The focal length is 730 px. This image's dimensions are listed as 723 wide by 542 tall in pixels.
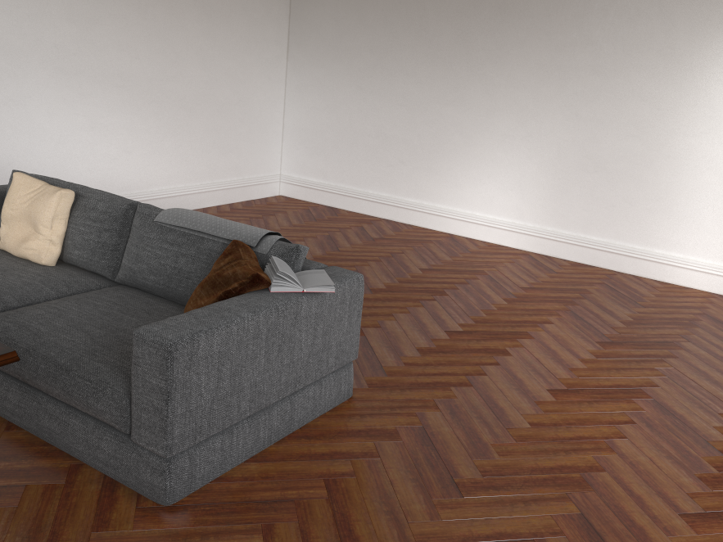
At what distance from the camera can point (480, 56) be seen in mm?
6821

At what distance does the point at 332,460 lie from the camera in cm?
305

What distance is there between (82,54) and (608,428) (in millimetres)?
4907

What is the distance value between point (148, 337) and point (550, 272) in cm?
442

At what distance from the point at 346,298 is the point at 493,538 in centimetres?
125

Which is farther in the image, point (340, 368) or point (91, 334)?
point (340, 368)

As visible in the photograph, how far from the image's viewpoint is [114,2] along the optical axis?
238 inches

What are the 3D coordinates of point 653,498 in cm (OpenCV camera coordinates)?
(121, 94, 299)

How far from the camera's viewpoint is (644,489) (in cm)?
305

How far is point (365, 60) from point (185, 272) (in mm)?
4590

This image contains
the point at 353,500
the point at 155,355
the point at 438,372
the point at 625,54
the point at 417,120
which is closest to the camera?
the point at 155,355

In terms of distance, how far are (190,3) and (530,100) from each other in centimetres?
326

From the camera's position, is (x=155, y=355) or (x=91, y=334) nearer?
(x=155, y=355)

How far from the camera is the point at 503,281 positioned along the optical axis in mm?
5860

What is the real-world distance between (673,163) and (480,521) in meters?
4.40

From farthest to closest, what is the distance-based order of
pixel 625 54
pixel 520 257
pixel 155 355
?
1. pixel 520 257
2. pixel 625 54
3. pixel 155 355

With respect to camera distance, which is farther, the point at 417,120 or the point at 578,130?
the point at 417,120

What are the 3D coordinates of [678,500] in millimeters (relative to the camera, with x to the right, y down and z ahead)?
(1309, 949, 2991)

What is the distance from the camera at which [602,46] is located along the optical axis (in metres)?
6.21

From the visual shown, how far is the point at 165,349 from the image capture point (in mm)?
2482

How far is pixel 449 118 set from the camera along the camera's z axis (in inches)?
280

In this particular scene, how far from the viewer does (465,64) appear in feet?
22.7

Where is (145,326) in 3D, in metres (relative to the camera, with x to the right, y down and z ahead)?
(-0.77, 0.20, 2.58)
